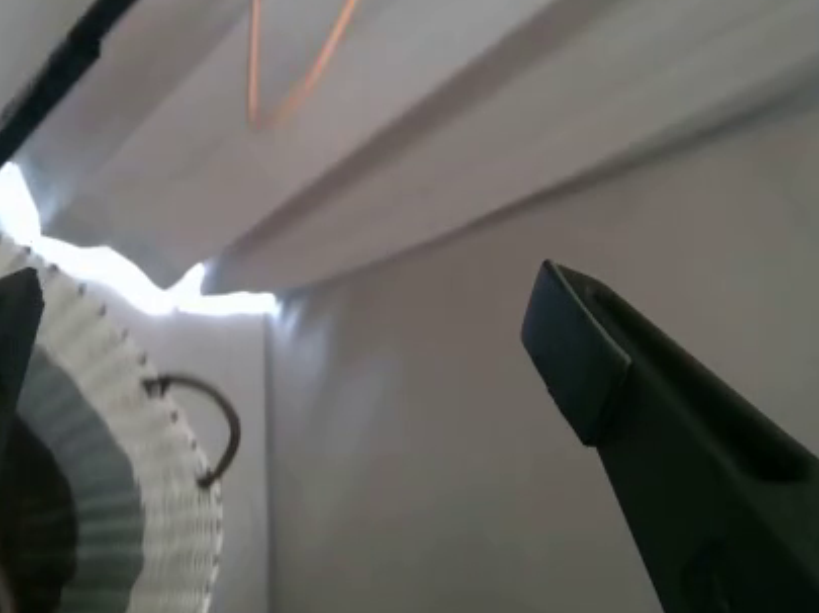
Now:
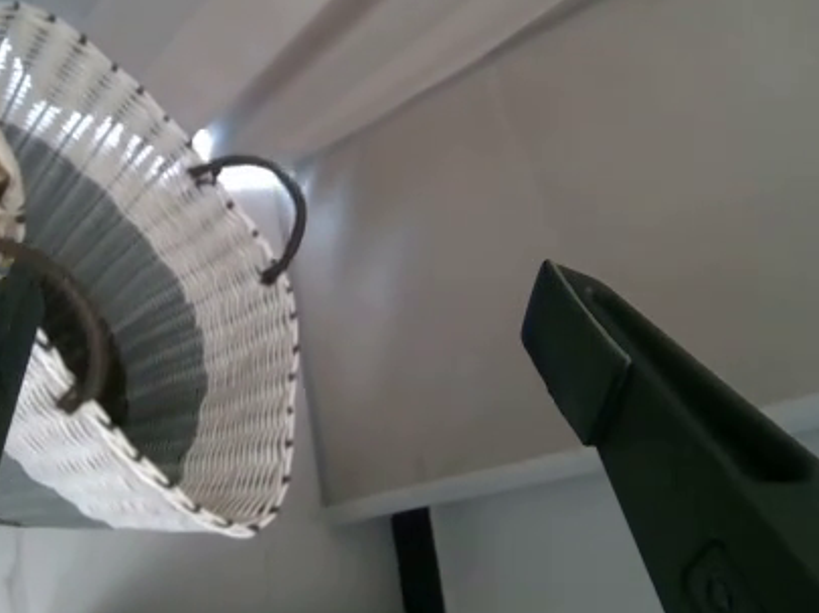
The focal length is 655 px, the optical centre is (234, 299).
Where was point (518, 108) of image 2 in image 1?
[493, 283]
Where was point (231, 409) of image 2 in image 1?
[156, 600]
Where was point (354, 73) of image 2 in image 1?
[340, 235]
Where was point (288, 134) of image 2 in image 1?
[277, 275]
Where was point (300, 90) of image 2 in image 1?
[288, 243]
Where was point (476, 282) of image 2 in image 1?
[435, 448]
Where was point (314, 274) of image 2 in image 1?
[291, 406]
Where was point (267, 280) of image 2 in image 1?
[202, 484]
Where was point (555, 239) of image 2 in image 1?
[511, 422]
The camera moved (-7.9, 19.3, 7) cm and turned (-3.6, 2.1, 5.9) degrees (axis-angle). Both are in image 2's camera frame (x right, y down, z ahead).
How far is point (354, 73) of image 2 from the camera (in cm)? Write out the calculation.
Same point in image 1: (340, 235)
Lens distortion: small
Corrected for the turn = (340, 235) rotated by (3.6, -2.1, -5.9) degrees = (307, 184)
Disparity in y = 184 - 73 = 111 px
Pixels from centre = 184 - 299 = -115 px
Depth = (focal length * move down - pixels from centre * move ahead) / disparity = (655 * 19.3 - (-115) * 7) / 111 = (12641.5 - (-805)) / 111 = 13446.5 / 111 = 121.1 cm
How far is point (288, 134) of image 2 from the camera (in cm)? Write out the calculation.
Same point in image 1: (277, 275)
Lens distortion: small
Corrected for the turn = (277, 275) rotated by (3.6, -2.1, -5.9) degrees = (248, 231)
Disparity in y = 231 - 134 = 97 px
Pixels from centre = 231 - 299 = -68 px
Depth = (focal length * move down - pixels from centre * move ahead) / disparity = (655 * 19.3 - (-68) * 7) / 97 = (12641.5 - (-476)) / 97 = 13117.5 / 97 = 135.2 cm
